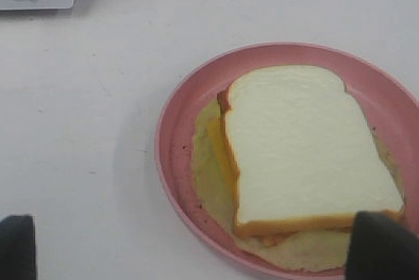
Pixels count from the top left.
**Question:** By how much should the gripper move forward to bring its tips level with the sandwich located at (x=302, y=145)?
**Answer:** 9.0 in ahead.

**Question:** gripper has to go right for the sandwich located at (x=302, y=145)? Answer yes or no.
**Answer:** Yes.

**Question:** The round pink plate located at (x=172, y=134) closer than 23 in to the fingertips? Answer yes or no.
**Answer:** Yes.

